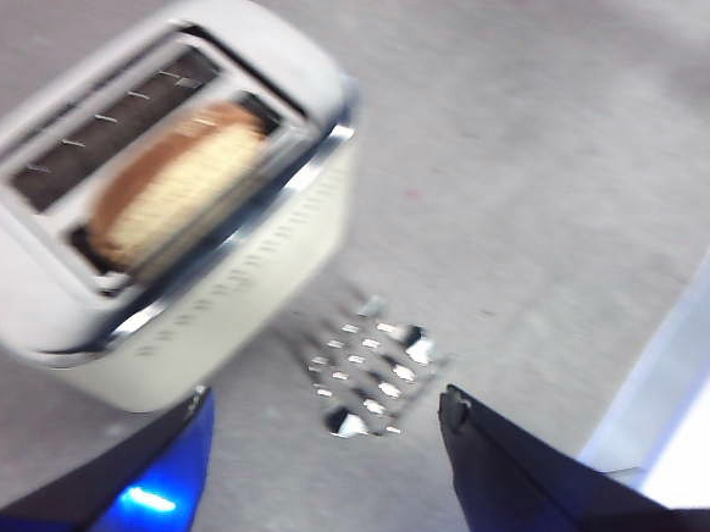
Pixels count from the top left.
[request] left shift needed to align gripper with the toaster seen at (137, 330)? Return a boolean.
[reply] True
[request] What is the depth gap between the gripper fingertips and the toaster, along the approach direction only (cm)?
[reply] The toaster: 15.2 cm.
